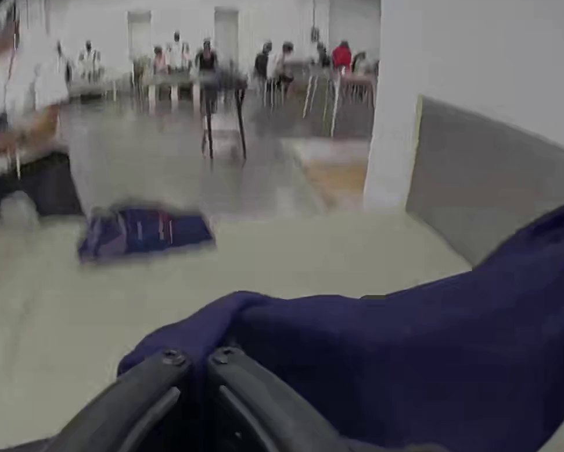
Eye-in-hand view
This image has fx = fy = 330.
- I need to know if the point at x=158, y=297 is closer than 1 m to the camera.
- Yes
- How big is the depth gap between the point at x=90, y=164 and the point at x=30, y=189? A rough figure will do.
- Around 2.02 m deeper.
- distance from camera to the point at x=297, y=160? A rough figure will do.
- I'd say 3.27 m.
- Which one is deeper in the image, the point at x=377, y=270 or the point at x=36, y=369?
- That would be the point at x=377, y=270.
